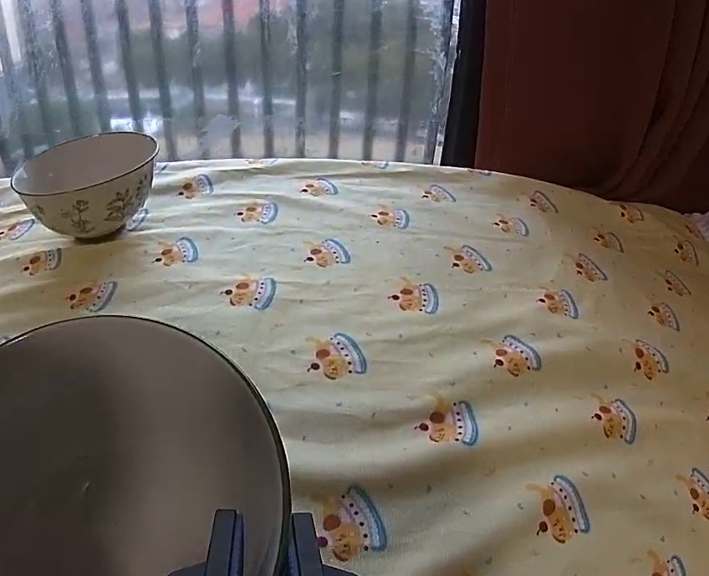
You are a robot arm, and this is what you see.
**The spot at pixel (362, 468): less than 10 centimetres from camera?**
no

**hey which is further back, the spot at pixel (533, 477) or the spot at pixel (168, 155)**
the spot at pixel (168, 155)

**Which sits in front relative to the camera, the spot at pixel (399, 418) or the spot at pixel (660, 195)?**
the spot at pixel (399, 418)

**Looking at this photo, what's the depth of the spot at pixel (281, 143)? Round it. Don't use digits.**
seventy-one centimetres

**From the camera, how far is the spot at pixel (228, 413)? Round it. Don't use digits.**
thirteen centimetres

**How much is the distance from the spot at pixel (399, 418) to the spot at pixel (362, 468)? Round it. Don't use digits.**
four centimetres

